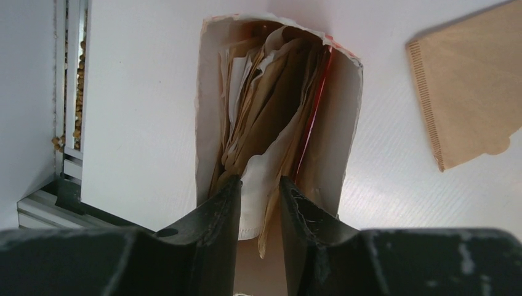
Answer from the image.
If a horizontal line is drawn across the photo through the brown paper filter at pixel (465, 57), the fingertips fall below it.
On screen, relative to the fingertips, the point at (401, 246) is lower.
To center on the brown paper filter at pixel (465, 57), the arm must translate right.
